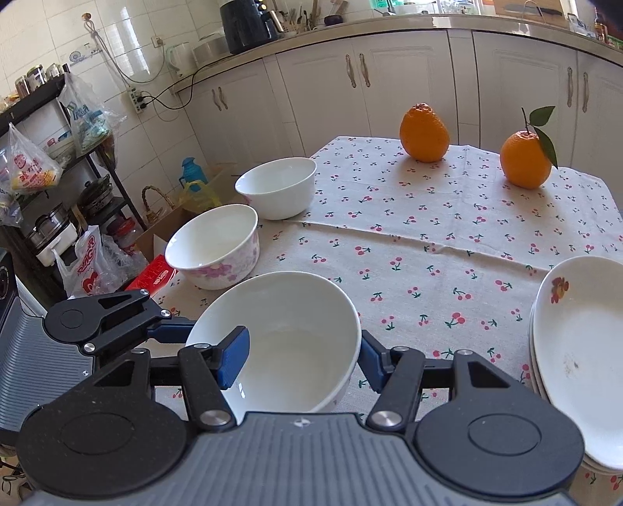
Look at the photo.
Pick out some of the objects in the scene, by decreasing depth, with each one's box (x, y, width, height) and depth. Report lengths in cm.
1. blue plastic bottle: [178, 157, 30, 35]; 159.6 cm
2. wicker basket: [142, 185, 33, 42]; 122.2 cm
3. cardboard box: [135, 207, 62, 55]; 104.6 cm
4. white plastic bag: [52, 226, 76, 71]; 99.4 cm
5. white plastic bag: [58, 73, 67, 84]; 86.7 cm
6. red packet: [126, 255, 52, 42]; 63.6 cm
7. orange fruit: [399, 103, 51, 60]; 38.0 cm
8. orange fruit: [500, 130, 52, 60]; 28.5 cm

